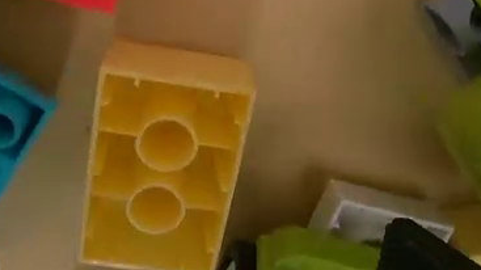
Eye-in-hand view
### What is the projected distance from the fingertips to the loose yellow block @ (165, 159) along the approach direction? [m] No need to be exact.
roughly 0.02 meters

